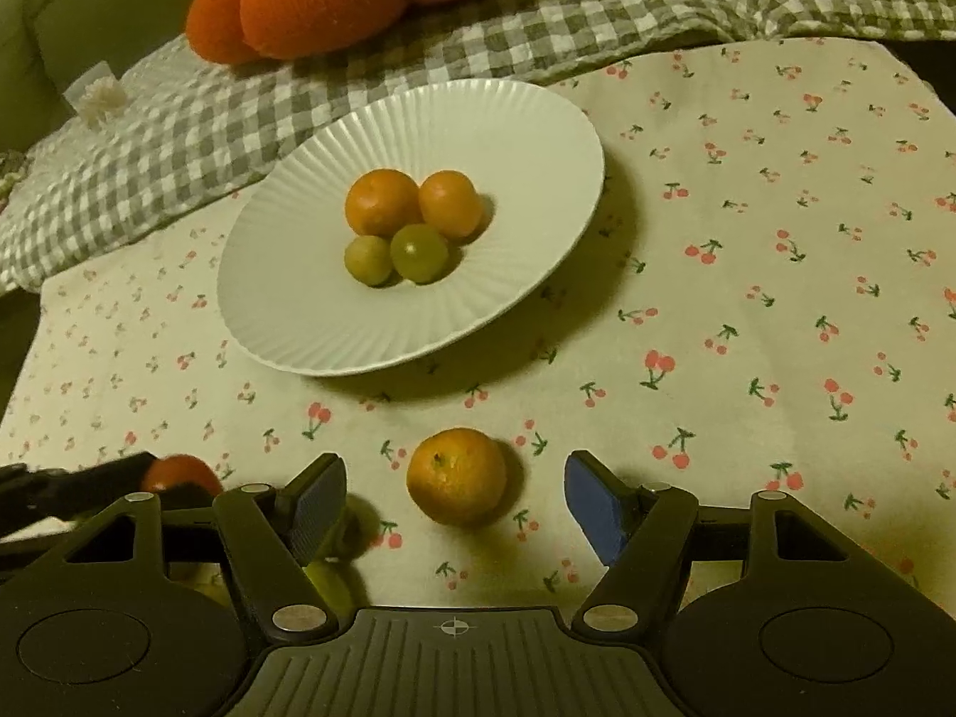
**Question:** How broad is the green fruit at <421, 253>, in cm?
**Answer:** Approx. 3.0 centimeters

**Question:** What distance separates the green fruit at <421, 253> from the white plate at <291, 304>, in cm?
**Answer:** Approx. 7.3 centimeters

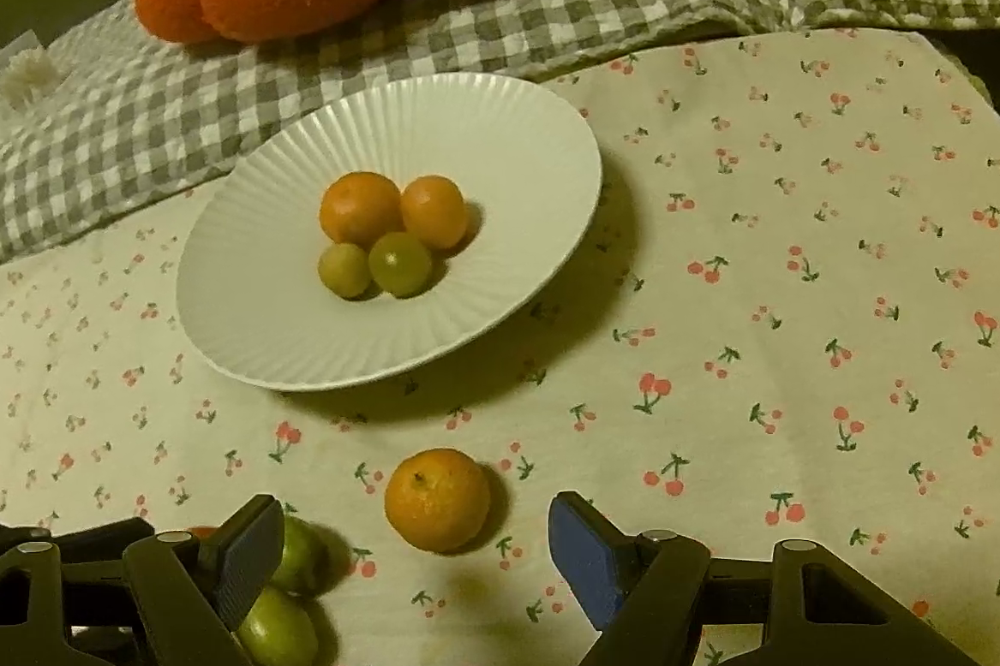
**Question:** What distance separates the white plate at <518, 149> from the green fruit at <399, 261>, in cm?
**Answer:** Approx. 8.5 centimeters

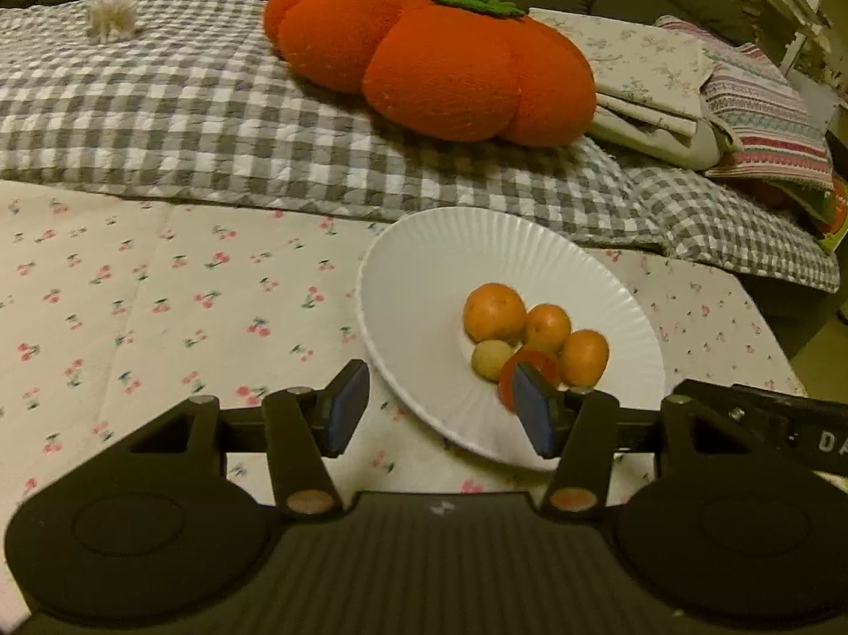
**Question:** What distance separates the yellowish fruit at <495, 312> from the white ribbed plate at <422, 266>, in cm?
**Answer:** Approx. 6.0 centimeters

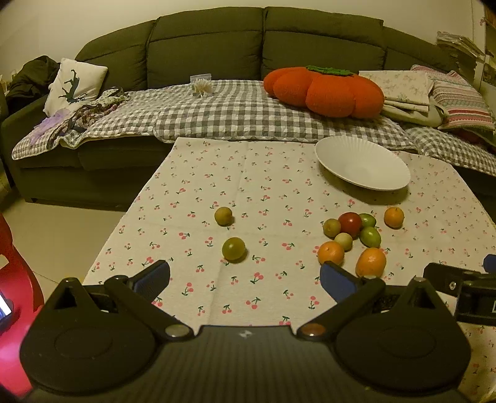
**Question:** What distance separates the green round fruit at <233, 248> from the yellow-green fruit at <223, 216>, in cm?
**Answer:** Approx. 6.6 centimeters

